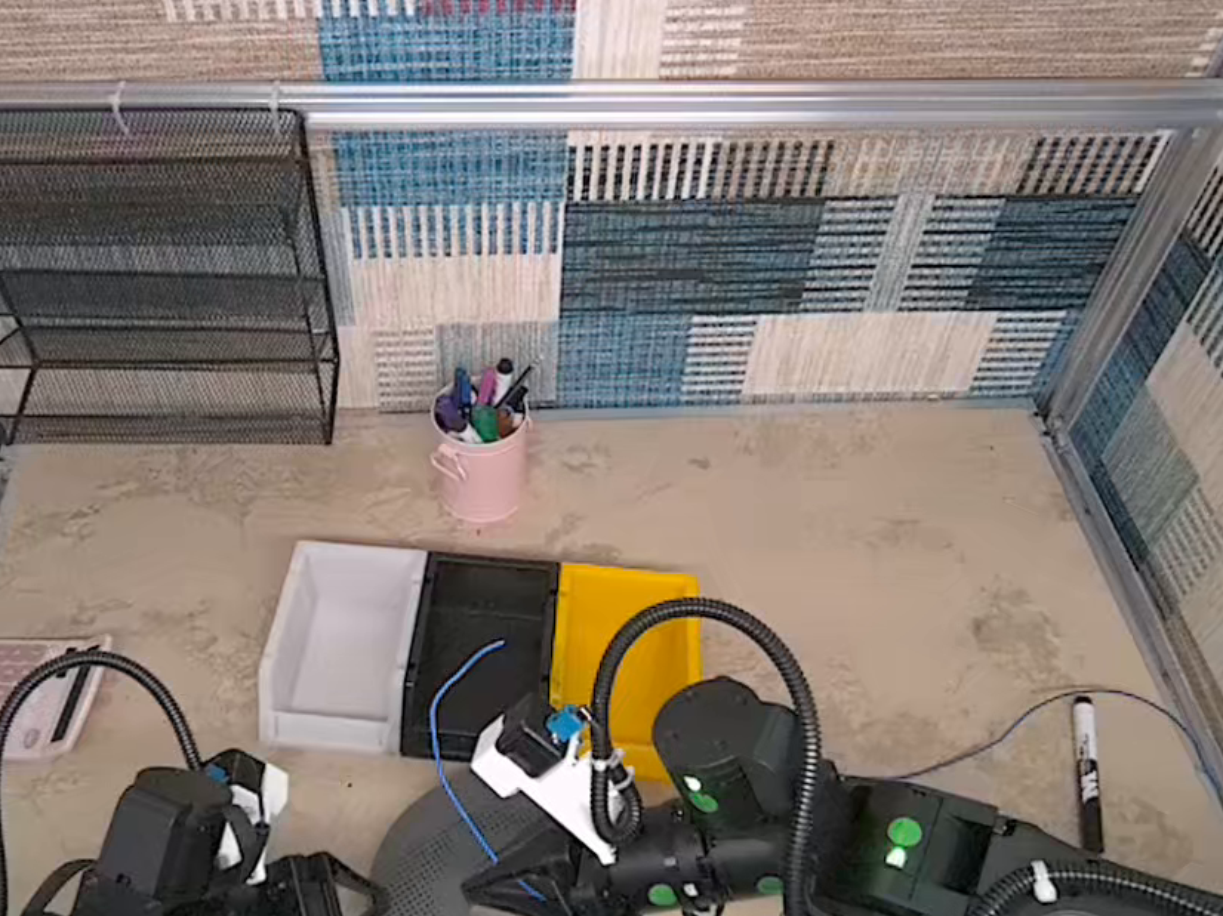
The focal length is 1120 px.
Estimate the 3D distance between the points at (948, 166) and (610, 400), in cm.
41.7
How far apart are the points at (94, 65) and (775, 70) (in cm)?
58.8
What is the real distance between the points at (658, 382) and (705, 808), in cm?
77.3
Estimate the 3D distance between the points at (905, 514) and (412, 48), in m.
0.666
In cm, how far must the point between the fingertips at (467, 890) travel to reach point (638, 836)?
12.2
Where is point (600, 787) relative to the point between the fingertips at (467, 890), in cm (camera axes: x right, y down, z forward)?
7.1, -7.8, -7.5
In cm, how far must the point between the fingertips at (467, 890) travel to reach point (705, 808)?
18.1
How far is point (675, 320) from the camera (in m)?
1.207
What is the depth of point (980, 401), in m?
1.282
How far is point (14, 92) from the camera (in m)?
0.957
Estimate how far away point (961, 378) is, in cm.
126.6
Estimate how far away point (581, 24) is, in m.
0.946
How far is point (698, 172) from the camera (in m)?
1.066
